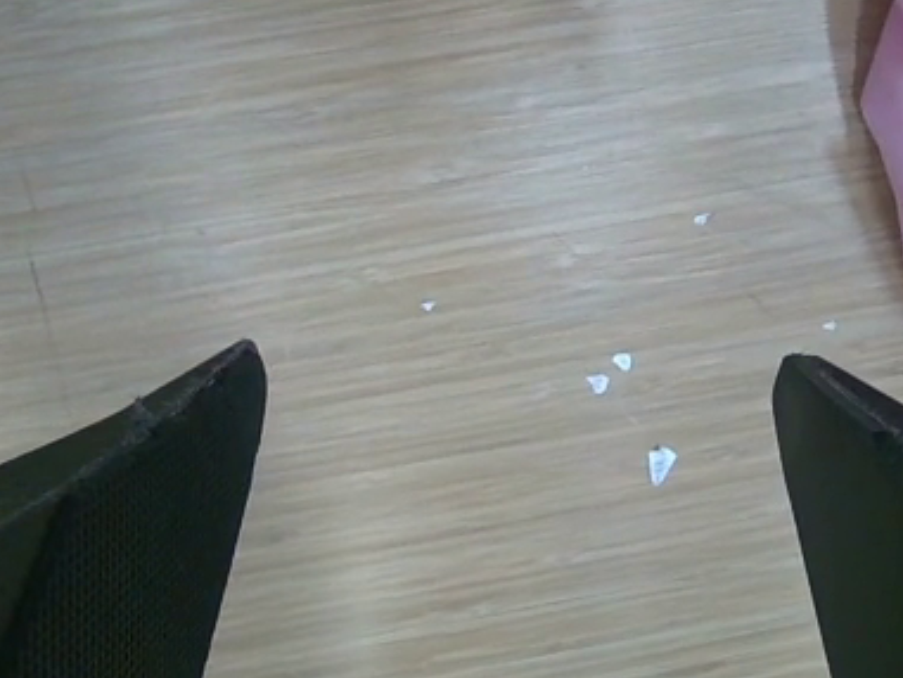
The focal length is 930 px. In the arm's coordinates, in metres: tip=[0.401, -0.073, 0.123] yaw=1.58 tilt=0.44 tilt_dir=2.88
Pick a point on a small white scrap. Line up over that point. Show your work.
Small white scrap: pixel (664, 456)
Where the gripper would land: (478, 140)
Offset right in the picture ≈ 0.058 m
Offset up in the picture ≈ -0.114 m
Picture right, in the arm's axes = (cos(yaw), sin(yaw)) = (cos(1.58), sin(1.58)) = (-0.009, 1.000)
Picture up, in the arm's axes = (-sin(yaw), cos(yaw)) = (-1.000, -0.009)
Move = offset right × picture right + offset up × picture up = 0.058 × (-0.009, 1.000) + (-0.114) × (-1.000, -0.009) = (0.113, 0.059) m
Goal = tip + move = (0.401, -0.073) + (0.113, 0.059) = (0.514, -0.014) m
Length of the move = √(0.113² + 0.059²) = 0.127 m
Lined up to begin with (within 0.02 m)? 0.127 ≥ 0.02, so no
